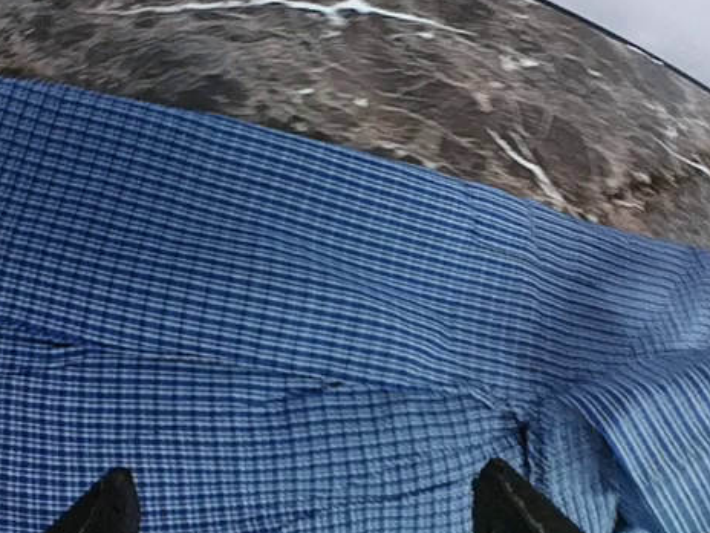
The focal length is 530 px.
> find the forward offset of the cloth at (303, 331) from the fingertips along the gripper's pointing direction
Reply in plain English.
The fingertips would draw level with the cloth at (303, 331) after a forward move of 14.6 cm.
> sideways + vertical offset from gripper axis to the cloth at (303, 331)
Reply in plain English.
In the gripper frame, pointing the fingers straight at the cloth at (303, 331) calls for a shift of 0.1 cm right and 6.8 cm down.
